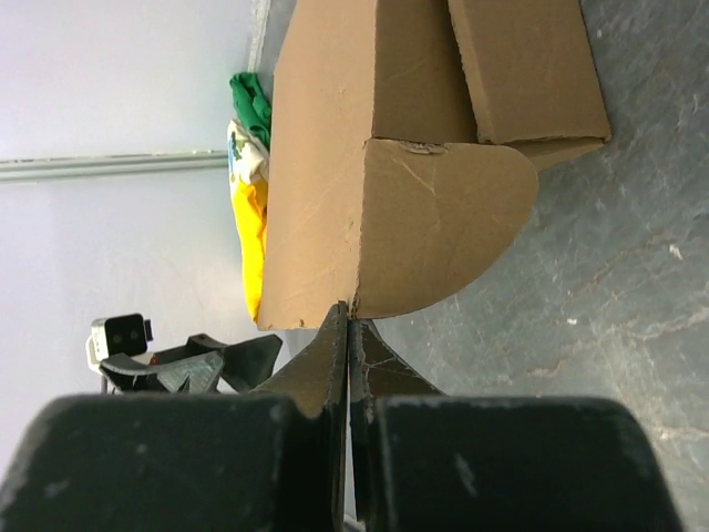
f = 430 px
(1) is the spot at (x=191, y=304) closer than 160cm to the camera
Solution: yes
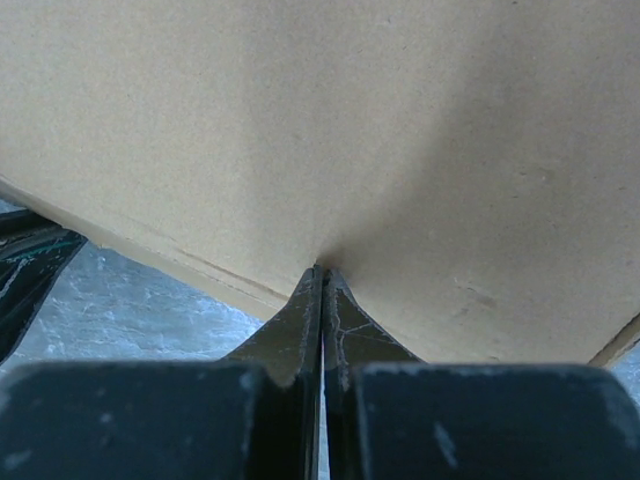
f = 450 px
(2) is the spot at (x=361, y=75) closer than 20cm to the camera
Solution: yes
